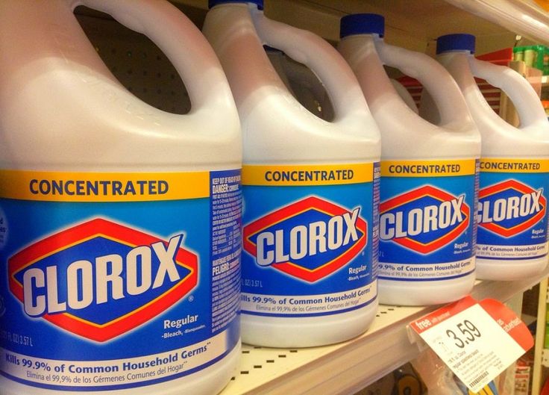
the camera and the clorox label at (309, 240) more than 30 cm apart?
Yes.
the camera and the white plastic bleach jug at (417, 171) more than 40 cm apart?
Yes.
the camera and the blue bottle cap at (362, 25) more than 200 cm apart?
No.
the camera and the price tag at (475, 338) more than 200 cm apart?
No.
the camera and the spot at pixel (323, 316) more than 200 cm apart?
No.
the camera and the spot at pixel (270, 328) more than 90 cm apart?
No.
